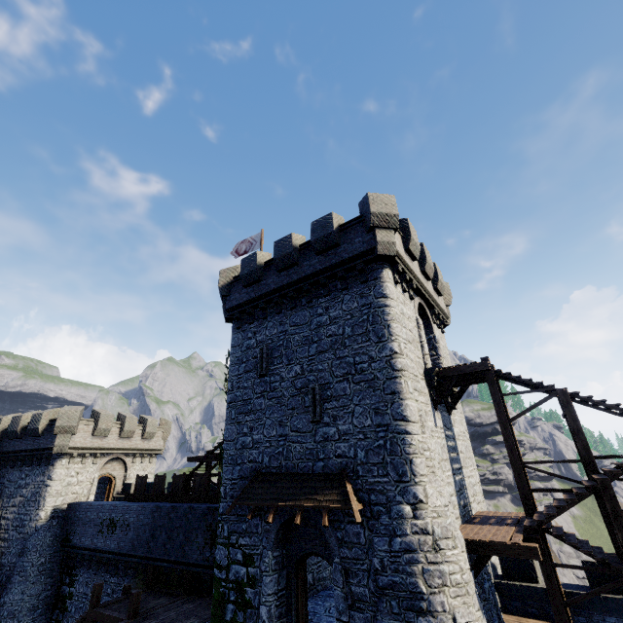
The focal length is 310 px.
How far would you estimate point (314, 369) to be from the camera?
1398cm

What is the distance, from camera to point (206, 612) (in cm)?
1409

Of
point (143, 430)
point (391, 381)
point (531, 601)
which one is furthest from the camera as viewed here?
point (143, 430)

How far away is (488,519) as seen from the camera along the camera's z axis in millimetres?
12750

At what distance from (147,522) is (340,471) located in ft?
49.6

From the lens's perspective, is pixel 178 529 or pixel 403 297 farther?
pixel 178 529

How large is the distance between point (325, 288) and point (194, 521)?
15.0 meters

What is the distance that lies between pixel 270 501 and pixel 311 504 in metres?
2.04

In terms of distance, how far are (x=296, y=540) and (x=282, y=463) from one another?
2.95 metres

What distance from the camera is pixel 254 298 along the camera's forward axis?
56.9 feet

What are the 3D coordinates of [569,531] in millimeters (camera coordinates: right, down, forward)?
(60152, 51090, 72500)

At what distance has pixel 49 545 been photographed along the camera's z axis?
2188cm

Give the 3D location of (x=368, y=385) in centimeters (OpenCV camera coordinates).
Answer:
(224, 292, 1223)

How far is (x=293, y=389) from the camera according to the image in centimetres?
1429

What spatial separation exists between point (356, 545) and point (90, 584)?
70.0ft

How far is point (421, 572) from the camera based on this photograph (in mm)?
9133

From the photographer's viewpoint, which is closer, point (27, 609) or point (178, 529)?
point (178, 529)

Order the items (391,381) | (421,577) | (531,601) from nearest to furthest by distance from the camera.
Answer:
(421,577)
(391,381)
(531,601)

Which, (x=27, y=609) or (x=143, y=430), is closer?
(x=27, y=609)

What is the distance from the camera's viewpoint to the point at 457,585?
9.00 metres

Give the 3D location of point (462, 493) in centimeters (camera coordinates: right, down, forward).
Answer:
(655, 785, 1348)

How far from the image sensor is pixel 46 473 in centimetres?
2373

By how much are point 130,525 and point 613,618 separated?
949 inches
